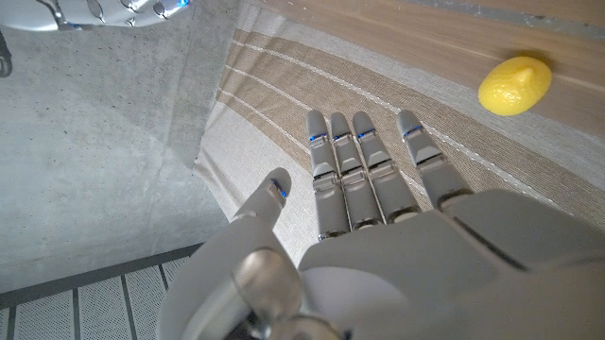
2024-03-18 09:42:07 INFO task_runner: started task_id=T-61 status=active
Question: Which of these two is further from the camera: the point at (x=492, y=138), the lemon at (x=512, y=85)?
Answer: I'd go with the point at (x=492, y=138).

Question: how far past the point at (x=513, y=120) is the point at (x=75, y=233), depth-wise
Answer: It's 677 mm farther away.

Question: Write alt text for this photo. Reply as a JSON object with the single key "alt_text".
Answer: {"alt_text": "A grey robotic hand reaches over a striped beige and brown cloth, with a yellow fruit nearby."}

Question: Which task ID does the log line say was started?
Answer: T-61

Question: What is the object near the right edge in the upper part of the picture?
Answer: A yellow lemon

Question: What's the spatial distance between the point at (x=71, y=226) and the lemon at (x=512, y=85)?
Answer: I get 1616 mm.

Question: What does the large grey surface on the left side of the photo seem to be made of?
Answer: It seems to be made of concrete.

